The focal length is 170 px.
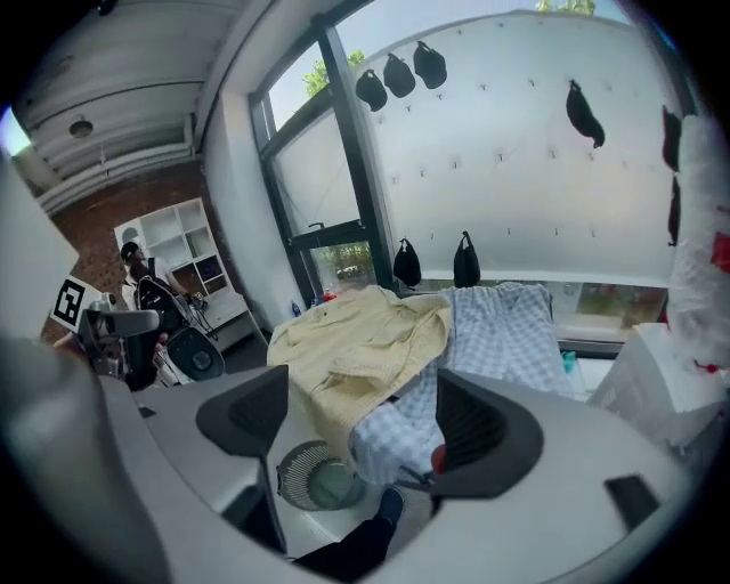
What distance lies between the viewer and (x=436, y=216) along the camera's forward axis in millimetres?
750

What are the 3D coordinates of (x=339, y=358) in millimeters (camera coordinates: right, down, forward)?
(-41, 135, 311)

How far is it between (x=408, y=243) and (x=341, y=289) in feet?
2.403

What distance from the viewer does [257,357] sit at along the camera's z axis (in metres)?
1.779

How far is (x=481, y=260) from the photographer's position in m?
0.710

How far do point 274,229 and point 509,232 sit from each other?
1.612 metres

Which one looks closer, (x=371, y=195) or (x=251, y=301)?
(x=371, y=195)

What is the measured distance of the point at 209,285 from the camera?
1623mm

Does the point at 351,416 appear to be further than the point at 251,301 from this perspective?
No

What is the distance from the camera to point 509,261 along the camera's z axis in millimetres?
634

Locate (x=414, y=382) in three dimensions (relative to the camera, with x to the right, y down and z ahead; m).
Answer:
(0.097, 0.172, 0.281)

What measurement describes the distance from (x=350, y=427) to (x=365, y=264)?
100.5 centimetres

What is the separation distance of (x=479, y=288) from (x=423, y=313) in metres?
0.182

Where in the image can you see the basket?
[314,478]

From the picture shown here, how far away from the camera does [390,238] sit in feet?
3.052

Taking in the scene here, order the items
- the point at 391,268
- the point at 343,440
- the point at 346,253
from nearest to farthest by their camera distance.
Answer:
the point at 343,440 < the point at 391,268 < the point at 346,253

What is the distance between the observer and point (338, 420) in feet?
0.749

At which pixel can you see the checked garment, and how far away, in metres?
[399,439], 0.170 metres

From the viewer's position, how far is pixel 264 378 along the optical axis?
0.213 feet
